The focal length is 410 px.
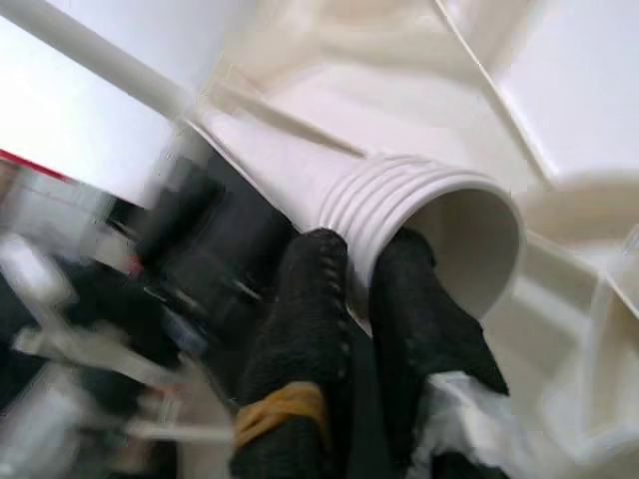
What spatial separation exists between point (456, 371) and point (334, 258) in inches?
1.14

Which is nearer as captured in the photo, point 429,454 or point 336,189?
point 429,454

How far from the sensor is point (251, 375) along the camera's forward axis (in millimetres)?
71

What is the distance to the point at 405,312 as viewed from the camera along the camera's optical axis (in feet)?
0.220

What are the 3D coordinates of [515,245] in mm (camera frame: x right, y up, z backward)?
(48, -2, -98)

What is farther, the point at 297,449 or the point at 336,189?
the point at 336,189

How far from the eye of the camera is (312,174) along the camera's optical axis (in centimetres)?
13.0

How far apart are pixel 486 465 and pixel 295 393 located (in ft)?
0.103

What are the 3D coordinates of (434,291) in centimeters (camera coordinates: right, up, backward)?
(2.0, -1.0, -7.0)

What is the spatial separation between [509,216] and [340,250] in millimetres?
44

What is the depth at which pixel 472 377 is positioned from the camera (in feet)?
0.220

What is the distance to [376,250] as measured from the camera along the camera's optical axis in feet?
0.267

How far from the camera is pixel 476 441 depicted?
0.208ft

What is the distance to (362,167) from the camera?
10.6cm

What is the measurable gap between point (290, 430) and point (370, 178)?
58mm

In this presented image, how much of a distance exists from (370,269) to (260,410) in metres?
0.034

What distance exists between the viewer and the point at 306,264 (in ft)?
0.249

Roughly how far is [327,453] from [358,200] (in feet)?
0.171

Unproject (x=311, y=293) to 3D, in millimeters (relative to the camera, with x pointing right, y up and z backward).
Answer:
(-1, -10, -69)

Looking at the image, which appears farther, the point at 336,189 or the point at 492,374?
the point at 336,189

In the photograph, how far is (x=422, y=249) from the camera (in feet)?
0.271
